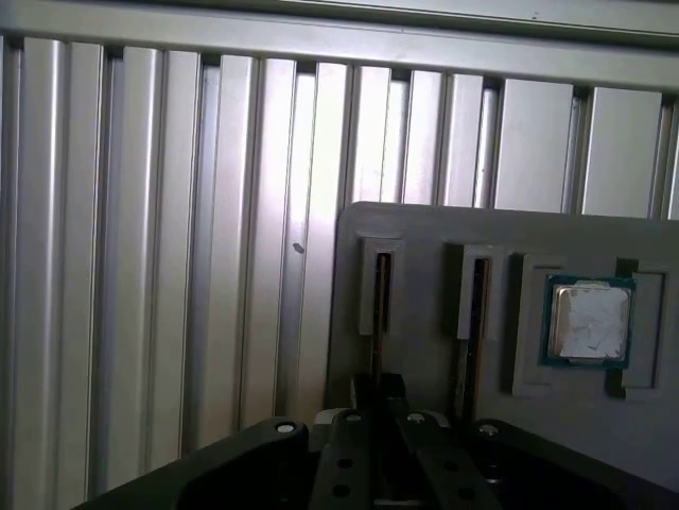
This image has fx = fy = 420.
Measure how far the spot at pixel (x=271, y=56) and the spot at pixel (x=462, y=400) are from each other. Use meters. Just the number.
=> 0.162
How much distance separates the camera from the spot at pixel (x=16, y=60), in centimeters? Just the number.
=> 17.2
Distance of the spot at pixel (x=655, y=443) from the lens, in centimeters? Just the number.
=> 18.1
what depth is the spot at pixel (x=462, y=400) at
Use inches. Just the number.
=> 6.7
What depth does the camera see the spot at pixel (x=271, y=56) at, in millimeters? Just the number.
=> 174
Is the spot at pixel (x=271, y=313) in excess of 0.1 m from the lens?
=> Yep.
